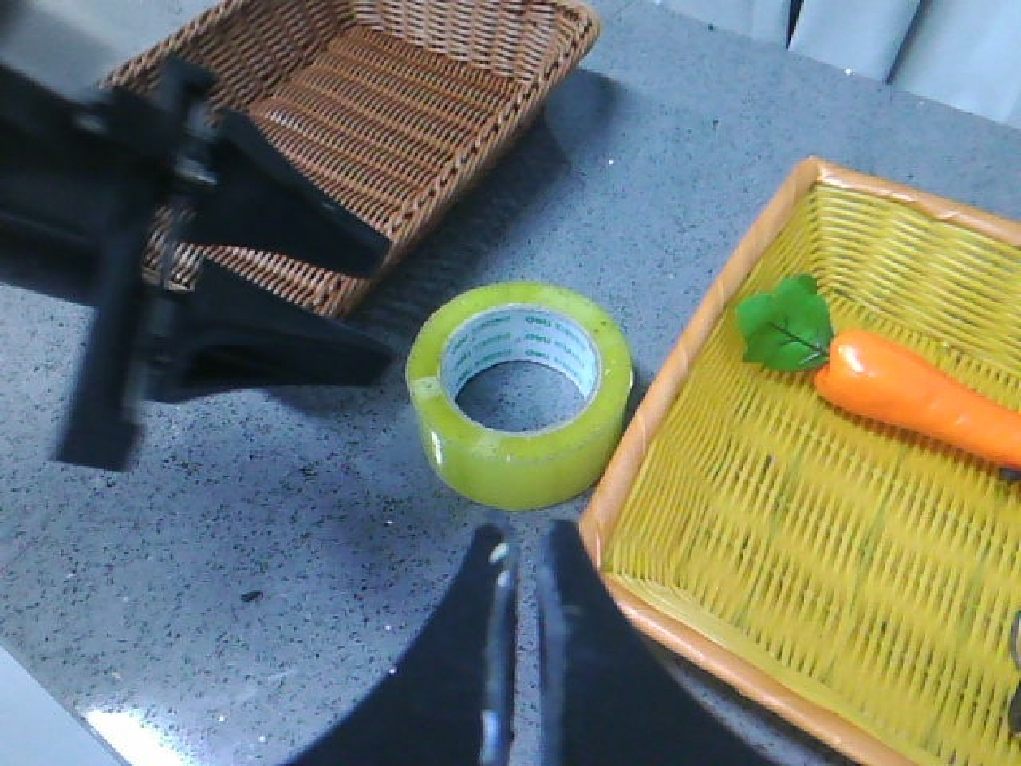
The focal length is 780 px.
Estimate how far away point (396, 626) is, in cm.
35.6
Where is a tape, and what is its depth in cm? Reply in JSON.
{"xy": [511, 463], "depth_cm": 35.3}
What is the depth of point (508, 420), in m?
0.421
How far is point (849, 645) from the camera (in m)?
0.340
